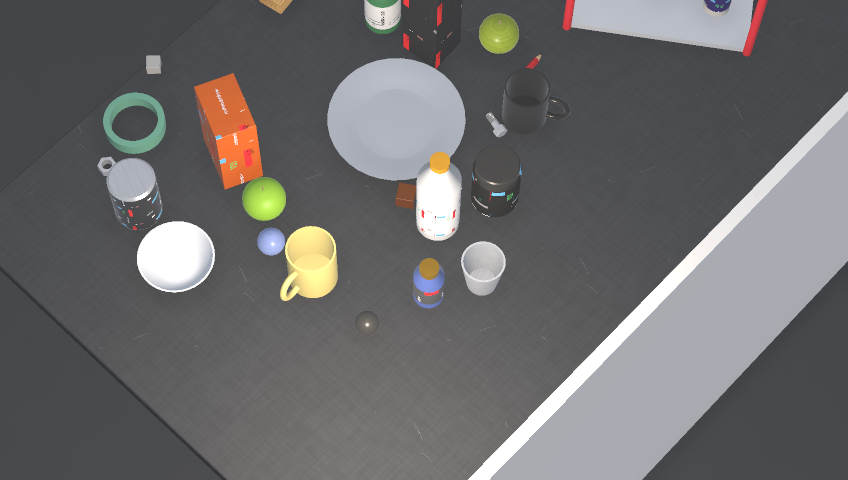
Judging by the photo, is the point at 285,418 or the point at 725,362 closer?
the point at 285,418

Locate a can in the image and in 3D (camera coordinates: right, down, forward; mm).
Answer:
[134, 193], at (-436, -70, 3083)

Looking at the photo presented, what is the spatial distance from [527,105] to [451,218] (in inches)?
10.58

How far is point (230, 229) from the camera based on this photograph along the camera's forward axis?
3181mm

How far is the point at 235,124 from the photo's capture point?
120.70 inches

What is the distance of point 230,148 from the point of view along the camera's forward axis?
309.7 centimetres

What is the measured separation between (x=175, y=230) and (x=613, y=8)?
80.2 centimetres

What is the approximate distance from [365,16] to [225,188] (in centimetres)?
37.2

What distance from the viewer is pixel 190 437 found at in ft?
9.972

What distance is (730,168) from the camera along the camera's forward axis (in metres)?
3.234

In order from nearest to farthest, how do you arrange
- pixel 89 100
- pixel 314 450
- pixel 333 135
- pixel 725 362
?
pixel 314 450, pixel 333 135, pixel 725 362, pixel 89 100

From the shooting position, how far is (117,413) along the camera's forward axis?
154.81 inches

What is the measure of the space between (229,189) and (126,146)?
175 mm

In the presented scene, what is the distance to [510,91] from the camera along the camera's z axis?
3248mm

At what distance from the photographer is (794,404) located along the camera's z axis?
12.971 ft

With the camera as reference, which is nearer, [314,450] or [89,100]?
[314,450]

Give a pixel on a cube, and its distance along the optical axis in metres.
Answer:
[406, 195], 3.177 metres

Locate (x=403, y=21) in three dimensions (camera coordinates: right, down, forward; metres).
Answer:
(-0.033, -0.347, 3.247)

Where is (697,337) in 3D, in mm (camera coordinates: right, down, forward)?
(437, 156, 3273)
